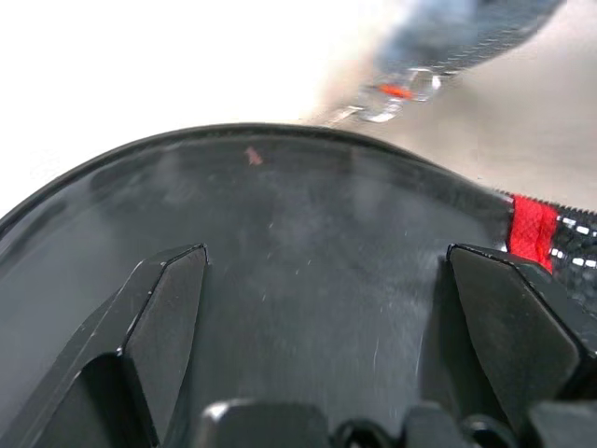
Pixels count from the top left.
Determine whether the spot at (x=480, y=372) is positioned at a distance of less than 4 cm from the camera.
nope
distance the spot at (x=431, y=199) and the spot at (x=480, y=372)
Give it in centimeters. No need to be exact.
6 cm
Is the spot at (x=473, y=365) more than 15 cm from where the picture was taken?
nope
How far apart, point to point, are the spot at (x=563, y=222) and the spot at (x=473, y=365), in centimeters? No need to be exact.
6 cm
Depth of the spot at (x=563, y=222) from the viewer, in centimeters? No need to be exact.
11 cm
